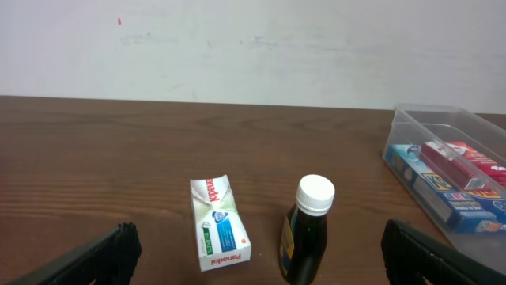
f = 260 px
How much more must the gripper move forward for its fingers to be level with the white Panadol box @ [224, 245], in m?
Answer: Roughly 0.108 metres ahead of the tips.
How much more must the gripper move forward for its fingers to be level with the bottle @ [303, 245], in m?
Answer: Roughly 0.089 metres ahead of the tips.
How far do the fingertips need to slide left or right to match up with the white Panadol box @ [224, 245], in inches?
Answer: Should be 1.2 inches left.
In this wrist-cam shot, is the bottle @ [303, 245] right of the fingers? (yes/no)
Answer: Yes.
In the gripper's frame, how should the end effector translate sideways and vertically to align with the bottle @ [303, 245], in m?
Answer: The gripper should go 0.042 metres right and 0.104 metres down.
